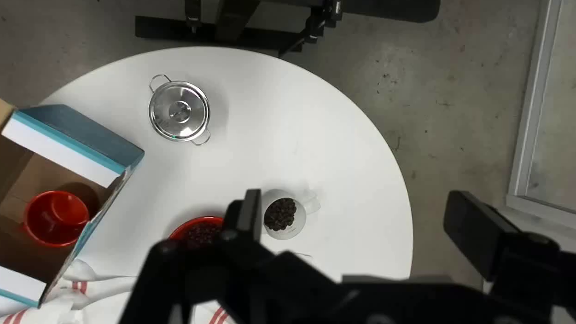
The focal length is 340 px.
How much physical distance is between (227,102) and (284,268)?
0.582m

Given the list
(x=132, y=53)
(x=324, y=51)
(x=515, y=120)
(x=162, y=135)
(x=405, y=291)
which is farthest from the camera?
(x=515, y=120)

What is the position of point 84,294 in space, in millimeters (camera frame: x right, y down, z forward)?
(-389, 254, 644)

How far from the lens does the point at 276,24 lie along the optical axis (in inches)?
53.49

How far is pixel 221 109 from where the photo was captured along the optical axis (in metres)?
0.644

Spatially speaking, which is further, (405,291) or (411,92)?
(411,92)

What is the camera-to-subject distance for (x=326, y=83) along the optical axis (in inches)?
27.09

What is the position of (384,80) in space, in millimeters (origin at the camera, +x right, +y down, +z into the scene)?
(433, -366, 1515)

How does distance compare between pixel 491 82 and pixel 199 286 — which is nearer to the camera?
pixel 199 286

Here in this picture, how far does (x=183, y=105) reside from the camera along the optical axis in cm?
56.5

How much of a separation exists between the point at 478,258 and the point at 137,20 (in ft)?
4.360

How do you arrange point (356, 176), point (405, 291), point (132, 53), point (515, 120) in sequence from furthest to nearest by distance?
point (515, 120) > point (132, 53) > point (356, 176) > point (405, 291)

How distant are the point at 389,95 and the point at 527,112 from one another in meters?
0.763

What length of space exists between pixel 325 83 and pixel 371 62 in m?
0.894

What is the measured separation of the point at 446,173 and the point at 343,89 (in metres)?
0.690

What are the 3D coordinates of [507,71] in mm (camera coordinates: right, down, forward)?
(1080, -448, 1666)

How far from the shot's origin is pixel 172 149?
0.635 metres

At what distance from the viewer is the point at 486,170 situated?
1.735 m

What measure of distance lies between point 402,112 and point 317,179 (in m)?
1.003

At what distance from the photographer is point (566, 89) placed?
1722 mm

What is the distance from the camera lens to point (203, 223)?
66.5 centimetres

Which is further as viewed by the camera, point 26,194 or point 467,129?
point 467,129

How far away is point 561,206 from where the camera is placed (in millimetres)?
1669
